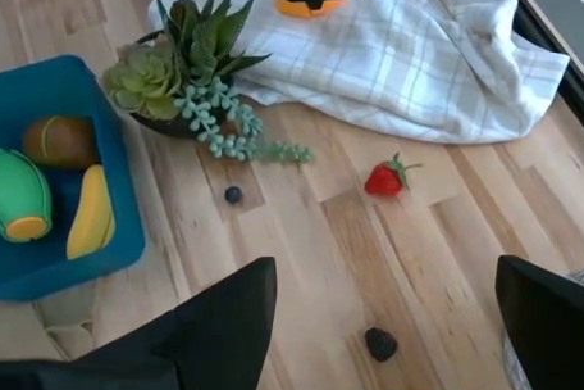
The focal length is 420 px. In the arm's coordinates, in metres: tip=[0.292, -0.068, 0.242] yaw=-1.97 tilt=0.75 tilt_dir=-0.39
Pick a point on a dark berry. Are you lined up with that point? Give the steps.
Dark berry: pixel (379, 341)
Going straight down, the gripper lands at: (369, 342)
Offset right in the image ≈ 0.009 m
Offset up in the image ≈ 0.000 m
Image right, in the arm's axes = (cos(yaw), sin(yaw)) = (cos(-1.97), sin(-1.97)) = (-0.389, -0.921)
Image up, in the arm's axes = (-sin(yaw), cos(yaw)) = (0.921, -0.389)
Move = offset right * image right + offset up * image up = 0.009 * (-0.389, -0.921) + 0.000 * (0.921, -0.389) = (-0.004, -0.008) m
New position = tip + move = (0.292, -0.068) + (-0.004, -0.008) = (0.288, -0.076) m
Distance to move = sqrt((-0.004)^2 + (-0.008)^2) = 0.009 m
Lined up (within 0.02 m)? 0.009 < 0.02, so yes
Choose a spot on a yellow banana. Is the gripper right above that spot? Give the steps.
Yellow banana: pixel (92, 226)
Going straight down, the gripper lands at: (369, 342)
Offset right in the image ≈ -0.228 m
Offset up in the image ≈ 0.087 m
Image right, in the arm's axes = (cos(yaw), sin(yaw)) = (cos(-1.97), sin(-1.97)) = (-0.389, -0.921)
Image up, in the arm's axes = (-sin(yaw), cos(yaw)) = (0.921, -0.389)
Move = offset right * image right + offset up * image up = -0.228 * (-0.389, -0.921) + 0.087 * (0.921, -0.389) = (0.169, 0.176) m
New position = tip + move = (0.292, -0.068) + (0.169, 0.176) = (0.461, 0.108) m
Distance to move = sqrt(0.169^2 + 0.176^2) = 0.244 m
Lined up (within 0.02 m)? 0.244 >= 0.02, so no
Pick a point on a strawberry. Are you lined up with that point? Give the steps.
Strawberry: pixel (386, 182)
Going straight down, the gripper lands at: (369, 342)
Offset right in the image ≈ 0.016 m
Offset up in the image ≈ 0.134 m
Image right, in the arm's axes = (cos(yaw), sin(yaw)) = (cos(-1.97), sin(-1.97)) = (-0.389, -0.921)
Image up, in the arm's axes = (-sin(yaw), cos(yaw)) = (0.921, -0.389)
Move = offset right * image right + offset up * image up = 0.016 * (-0.389, -0.921) + 0.134 * (0.921, -0.389) = (0.117, -0.067) m
New position = tip + move = (0.292, -0.068) + (0.117, -0.067) = (0.409, -0.135) m
Distance to move = sqrt(0.117^2 + (-0.067)^2) = 0.135 m
Lined up (within 0.02 m)? 0.135 >= 0.02, so no
